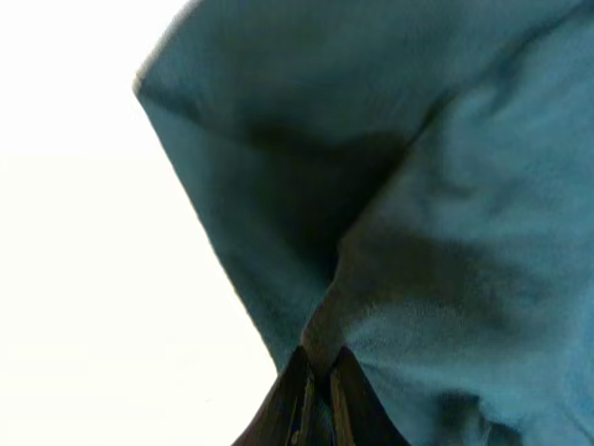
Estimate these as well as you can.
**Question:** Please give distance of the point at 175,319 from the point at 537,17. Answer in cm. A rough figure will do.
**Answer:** 19

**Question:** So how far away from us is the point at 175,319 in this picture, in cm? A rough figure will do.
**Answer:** 19

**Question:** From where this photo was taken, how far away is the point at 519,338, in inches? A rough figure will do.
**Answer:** 7

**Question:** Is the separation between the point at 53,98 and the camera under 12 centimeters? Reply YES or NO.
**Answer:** NO

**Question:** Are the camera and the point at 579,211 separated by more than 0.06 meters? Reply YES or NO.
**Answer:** YES

